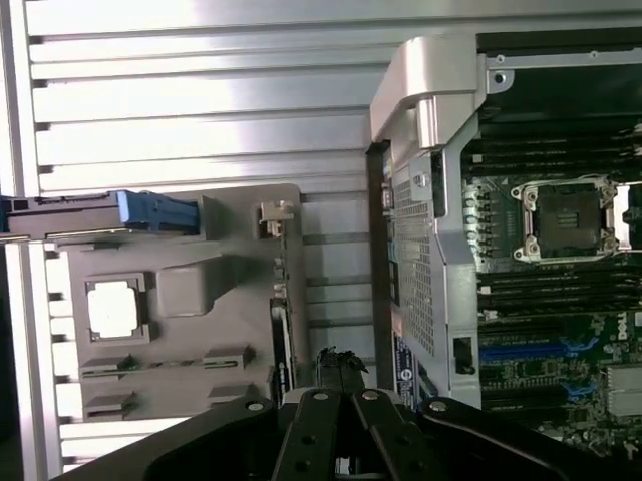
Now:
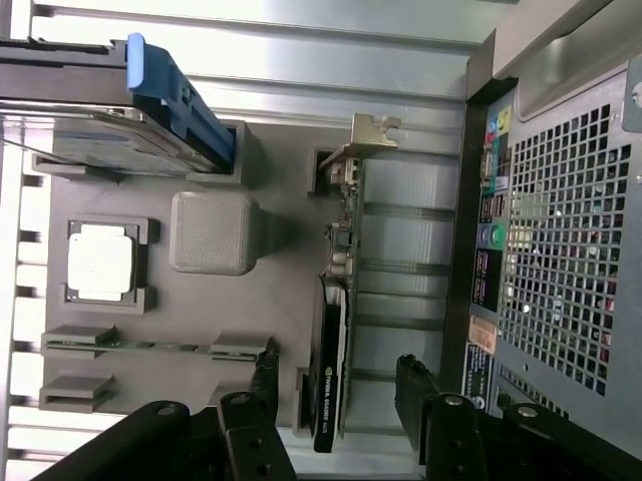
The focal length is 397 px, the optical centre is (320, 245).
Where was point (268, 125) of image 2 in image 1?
[222, 189]
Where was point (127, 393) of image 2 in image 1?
[146, 403]
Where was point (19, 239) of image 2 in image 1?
[49, 300]
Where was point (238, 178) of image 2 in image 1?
[203, 237]
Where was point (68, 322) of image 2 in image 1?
[95, 356]
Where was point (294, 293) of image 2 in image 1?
[260, 311]
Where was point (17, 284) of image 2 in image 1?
[52, 333]
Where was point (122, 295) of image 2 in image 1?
[133, 331]
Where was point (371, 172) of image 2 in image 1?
[305, 214]
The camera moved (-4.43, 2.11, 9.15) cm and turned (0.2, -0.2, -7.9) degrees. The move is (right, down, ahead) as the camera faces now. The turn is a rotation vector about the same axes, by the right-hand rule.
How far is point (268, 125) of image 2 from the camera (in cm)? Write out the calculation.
Same point in image 1: (222, 189)
Lens distortion: small
With the camera's turn undone = (222, 189) rotated by (-0.2, 0.2, 7.9) degrees = (232, 178)
Shift in y = 178 - 125 = 53 px
Pixels from centre = 178 - 245 = -67 px
Depth = (focal length * move down - pixels from centre * move ahead) / shift = (397 * 2.11 - (-67) * 9.15) / 53 = (837.67 - (-613.05)) / 53 = 1450.72 / 53 = 27.4 cm
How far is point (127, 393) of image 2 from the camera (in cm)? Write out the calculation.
Same point in image 1: (146, 403)
Lens distortion: small
With the camera's turn undone = (146, 403) rotated by (-0.2, 0.2, 7.9) degrees = (127, 379)
Shift in y = 379 - 393 = -14 px
Pixels from centre = 379 - 245 = 134 px
Depth = (focal length * move down - pixels from centre * move ahead) / shift = (397 * 2.11 - 134 * 9.15) / (-14) = (837.67 - 1226.1) / (-14) = -388.43 / (-14) = 27.7 cm
